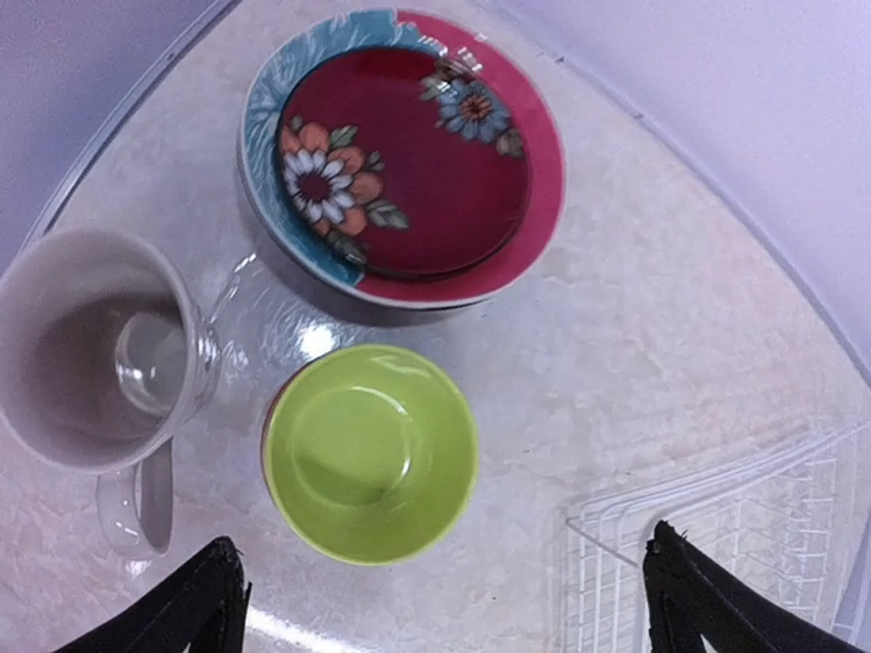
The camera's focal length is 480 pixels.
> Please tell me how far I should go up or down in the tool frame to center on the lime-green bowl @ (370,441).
Down: 9.1 centimetres.
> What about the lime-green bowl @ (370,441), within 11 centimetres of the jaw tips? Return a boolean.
False
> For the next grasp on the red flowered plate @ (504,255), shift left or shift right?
Right.
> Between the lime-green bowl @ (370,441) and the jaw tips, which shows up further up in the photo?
The lime-green bowl @ (370,441).
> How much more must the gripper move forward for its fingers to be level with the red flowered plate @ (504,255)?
Around 21.6 centimetres.
